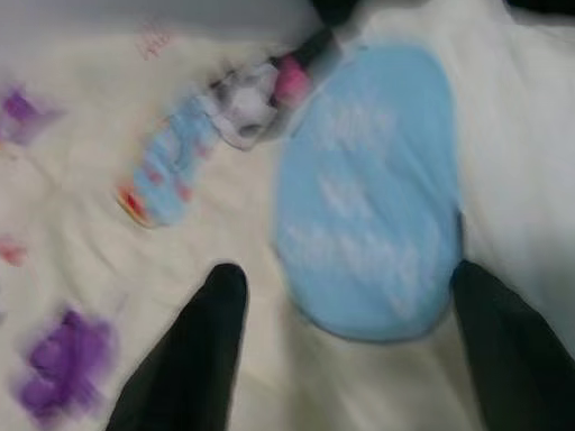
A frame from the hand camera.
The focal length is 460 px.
The picture puts the spot at pixel [85, 267] at a depth of 398 millimeters.
In this image, the spot at pixel [17, 314] is behind the spot at pixel [84, 345] by roughly 61 millimeters.
The spot at pixel [17, 314] and the spot at pixel [57, 405] sit about 119 millimeters from each other.
The straight-line distance between the spot at pixel [46, 222] and the spot at pixel [84, 345] is 174 millimeters.
The spot at pixel [46, 222] is at a depth of 469 millimeters.
Looking through the camera, the spot at pixel [57, 405] is about 328 millimeters away.
The distance between the lens and the spot at pixel [111, 273] is 378 millimeters.
The estimated depth of the spot at pixel [109, 129] from the camera is 501 millimeters.
